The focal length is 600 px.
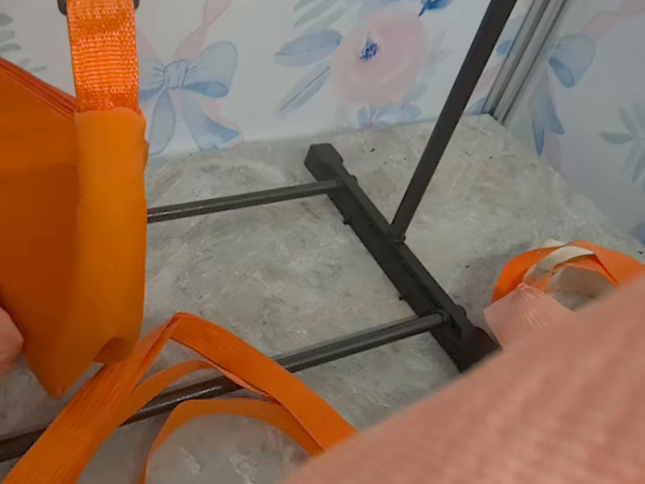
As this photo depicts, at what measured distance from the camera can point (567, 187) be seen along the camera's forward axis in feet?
2.702

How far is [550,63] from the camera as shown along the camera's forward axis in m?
0.894

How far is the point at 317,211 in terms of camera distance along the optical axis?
0.649m

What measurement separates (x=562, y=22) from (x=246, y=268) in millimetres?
569

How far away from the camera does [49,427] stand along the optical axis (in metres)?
0.351

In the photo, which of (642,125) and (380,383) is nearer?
(380,383)

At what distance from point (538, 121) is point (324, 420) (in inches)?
25.13

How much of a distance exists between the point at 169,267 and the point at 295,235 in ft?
0.453

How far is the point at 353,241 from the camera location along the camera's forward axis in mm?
631

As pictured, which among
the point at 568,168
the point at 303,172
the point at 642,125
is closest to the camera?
the point at 303,172

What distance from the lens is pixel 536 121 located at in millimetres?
928

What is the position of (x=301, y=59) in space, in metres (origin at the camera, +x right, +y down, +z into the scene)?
(-0.030, -0.195, 0.706)

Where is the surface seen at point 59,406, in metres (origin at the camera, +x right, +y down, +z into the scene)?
(-0.189, 0.111, 0.402)

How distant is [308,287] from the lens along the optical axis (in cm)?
56.5

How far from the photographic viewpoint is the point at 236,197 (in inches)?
23.48

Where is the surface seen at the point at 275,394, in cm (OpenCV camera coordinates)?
(-3.6, 10.2, 42.5)

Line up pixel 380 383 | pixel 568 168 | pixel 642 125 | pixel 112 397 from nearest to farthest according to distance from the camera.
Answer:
pixel 112 397
pixel 380 383
pixel 642 125
pixel 568 168

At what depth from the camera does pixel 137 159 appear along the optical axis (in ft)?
0.777

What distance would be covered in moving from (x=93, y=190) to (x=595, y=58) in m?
0.773

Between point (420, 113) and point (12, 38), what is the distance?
1.814 ft

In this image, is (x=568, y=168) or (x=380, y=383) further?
(x=568, y=168)

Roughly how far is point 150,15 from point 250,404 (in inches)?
14.16

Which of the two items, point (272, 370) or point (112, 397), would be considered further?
point (272, 370)
